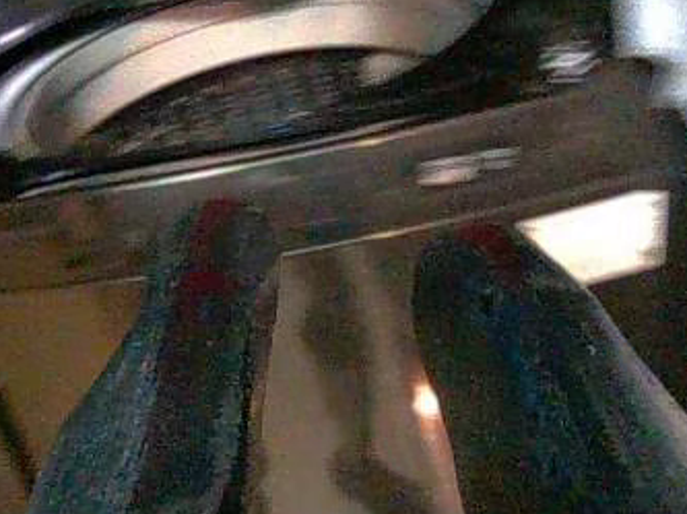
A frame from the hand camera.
Is the camera closer to the spot at pixel [9, 424] than to the spot at pixel [593, 124]? Answer yes or no. Answer: no
Say the depth of the spot at pixel [640, 211]. In m, please. Answer in a sentence. Answer: I'd say 0.393 m.
How far away from the viewer does the spot at pixel [492, 159] sit? In m, please. Tell me briefly. Answer: Roughly 0.384 m from the viewpoint.
What's the spatial distance between the spot at pixel [609, 67] and the spot at pixel [593, 124]? In m, please. Tell me briefly. Answer: roughly 0.032 m
camera to the spot at pixel [89, 254] distance pls
In m, please. Tell me briefly. Answer: 0.423 m from the camera.
